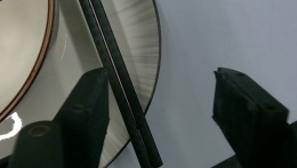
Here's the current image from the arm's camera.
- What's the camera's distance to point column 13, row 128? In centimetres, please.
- The distance between the lens and point column 13, row 128 is 15.3 cm.
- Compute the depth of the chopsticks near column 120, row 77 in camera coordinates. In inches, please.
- Along the camera's viewing axis, the chopsticks near column 120, row 77 is 4.8 in out.
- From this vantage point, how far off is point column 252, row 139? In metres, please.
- From the viewpoint of this photo, point column 252, row 139 is 0.076 m away.
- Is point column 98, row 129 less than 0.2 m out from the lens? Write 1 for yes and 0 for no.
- 1
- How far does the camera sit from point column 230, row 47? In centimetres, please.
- The distance from the camera to point column 230, row 47 is 19.1 cm.
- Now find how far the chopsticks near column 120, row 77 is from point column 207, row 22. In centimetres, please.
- Measured in 3D, the distance from point column 207, row 22 to the chopsticks near column 120, row 77 is 9.5 cm.
